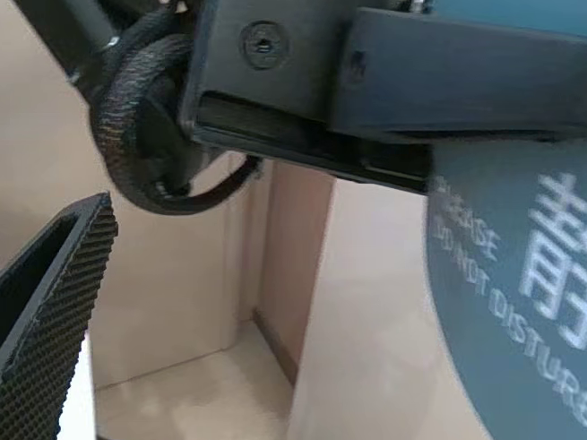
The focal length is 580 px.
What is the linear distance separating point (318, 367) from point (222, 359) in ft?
1.35

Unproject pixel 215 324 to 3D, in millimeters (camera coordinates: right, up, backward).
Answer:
(-163, -218, -1178)

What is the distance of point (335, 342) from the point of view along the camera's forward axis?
2.525ft

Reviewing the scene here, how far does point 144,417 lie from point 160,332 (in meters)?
0.16

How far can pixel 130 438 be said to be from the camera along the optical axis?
104.7 centimetres

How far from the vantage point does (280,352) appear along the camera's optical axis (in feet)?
3.90

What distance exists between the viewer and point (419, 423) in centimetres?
65.8

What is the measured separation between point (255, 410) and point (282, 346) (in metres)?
0.15

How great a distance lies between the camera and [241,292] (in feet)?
3.93

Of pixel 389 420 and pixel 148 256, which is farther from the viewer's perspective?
pixel 148 256

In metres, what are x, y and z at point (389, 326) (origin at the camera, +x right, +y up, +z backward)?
(0.108, -0.122, -0.654)

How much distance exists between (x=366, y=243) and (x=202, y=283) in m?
0.53

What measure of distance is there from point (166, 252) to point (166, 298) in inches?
4.29

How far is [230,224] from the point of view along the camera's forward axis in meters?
1.05

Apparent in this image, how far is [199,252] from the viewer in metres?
1.05

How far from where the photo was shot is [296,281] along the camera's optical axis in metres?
1.09

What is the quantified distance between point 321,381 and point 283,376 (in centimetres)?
34.6

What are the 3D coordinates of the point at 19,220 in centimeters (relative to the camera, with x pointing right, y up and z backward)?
(-39.9, -0.2, -82.5)

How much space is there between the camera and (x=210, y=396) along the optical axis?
1.12 m

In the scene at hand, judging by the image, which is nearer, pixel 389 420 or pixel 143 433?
pixel 389 420
